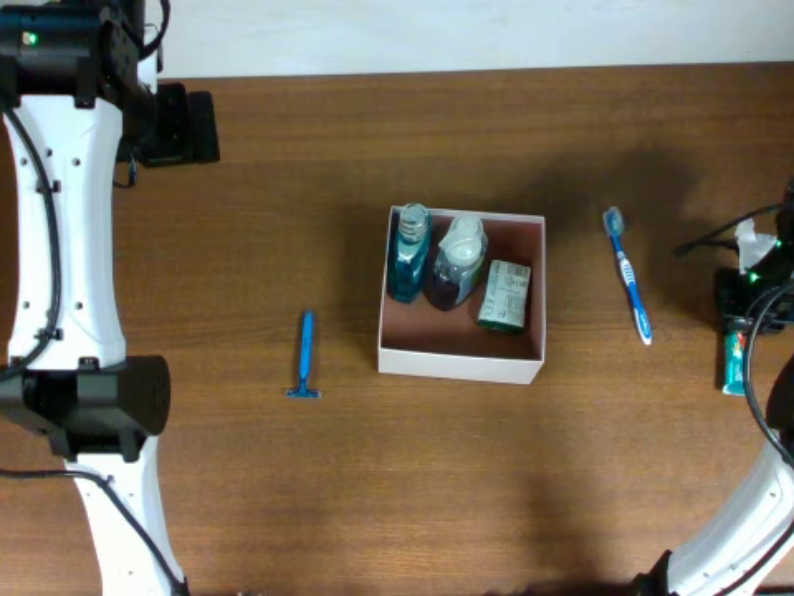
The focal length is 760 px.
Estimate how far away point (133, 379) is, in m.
0.517
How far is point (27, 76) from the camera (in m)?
0.482
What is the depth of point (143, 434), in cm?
56.0
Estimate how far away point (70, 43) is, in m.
0.481
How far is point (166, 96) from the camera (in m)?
0.667
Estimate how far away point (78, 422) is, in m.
0.554
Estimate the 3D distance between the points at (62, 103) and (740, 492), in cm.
60.0
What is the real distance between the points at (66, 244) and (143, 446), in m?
0.173
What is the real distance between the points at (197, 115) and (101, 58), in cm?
19.9
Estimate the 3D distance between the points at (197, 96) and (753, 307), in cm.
64.0
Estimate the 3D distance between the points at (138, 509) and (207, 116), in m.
0.346
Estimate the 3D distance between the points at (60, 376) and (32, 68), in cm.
21.7
